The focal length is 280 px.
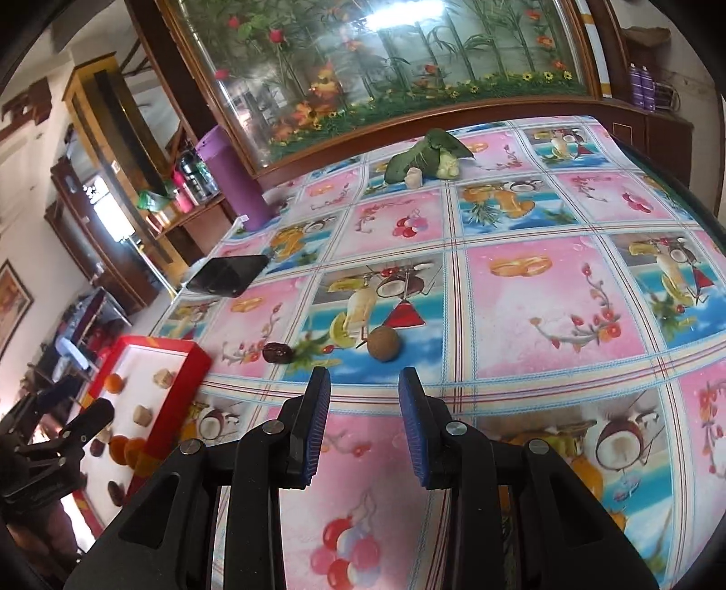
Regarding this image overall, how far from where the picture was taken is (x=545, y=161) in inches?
11.90

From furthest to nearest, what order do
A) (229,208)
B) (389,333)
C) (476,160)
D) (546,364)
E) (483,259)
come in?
(229,208) > (476,160) > (483,259) > (389,333) > (546,364)

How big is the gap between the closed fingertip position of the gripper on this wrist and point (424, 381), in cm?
5.2

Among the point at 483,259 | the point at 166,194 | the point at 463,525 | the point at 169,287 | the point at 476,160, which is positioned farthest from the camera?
the point at 169,287

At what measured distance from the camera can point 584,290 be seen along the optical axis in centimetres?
15.4

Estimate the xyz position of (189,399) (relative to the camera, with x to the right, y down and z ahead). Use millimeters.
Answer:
(-167, 93, 223)

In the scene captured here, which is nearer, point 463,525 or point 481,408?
point 463,525

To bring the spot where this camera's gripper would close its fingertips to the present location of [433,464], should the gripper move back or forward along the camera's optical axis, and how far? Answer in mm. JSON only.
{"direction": "back", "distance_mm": 61}

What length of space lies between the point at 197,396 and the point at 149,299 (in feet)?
12.416

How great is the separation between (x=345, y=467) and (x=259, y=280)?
26.4 cm

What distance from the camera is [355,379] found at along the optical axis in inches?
7.24

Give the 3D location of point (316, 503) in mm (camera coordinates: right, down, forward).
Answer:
(-25, 115, 128)

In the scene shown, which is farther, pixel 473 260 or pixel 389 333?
pixel 473 260

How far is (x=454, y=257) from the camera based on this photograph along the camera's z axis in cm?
23.1

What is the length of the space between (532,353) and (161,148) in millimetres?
2533

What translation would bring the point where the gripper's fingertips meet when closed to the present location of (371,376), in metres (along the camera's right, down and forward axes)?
(0.006, 0.012, 0.051)

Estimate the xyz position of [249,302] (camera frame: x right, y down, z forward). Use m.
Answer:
(-0.130, -0.001, 0.310)

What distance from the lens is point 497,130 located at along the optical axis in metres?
0.368

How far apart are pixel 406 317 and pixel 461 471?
14.9cm

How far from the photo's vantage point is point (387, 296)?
0.229 m

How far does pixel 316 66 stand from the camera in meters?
0.909

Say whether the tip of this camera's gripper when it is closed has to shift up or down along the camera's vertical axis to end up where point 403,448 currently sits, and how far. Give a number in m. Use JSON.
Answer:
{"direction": "down", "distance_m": 0.044}

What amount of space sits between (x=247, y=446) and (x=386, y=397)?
11.1 centimetres

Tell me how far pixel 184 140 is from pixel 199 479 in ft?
7.285

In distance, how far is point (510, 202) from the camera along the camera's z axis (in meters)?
0.261

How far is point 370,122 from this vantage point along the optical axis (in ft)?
3.536

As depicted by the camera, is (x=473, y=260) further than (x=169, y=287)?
No
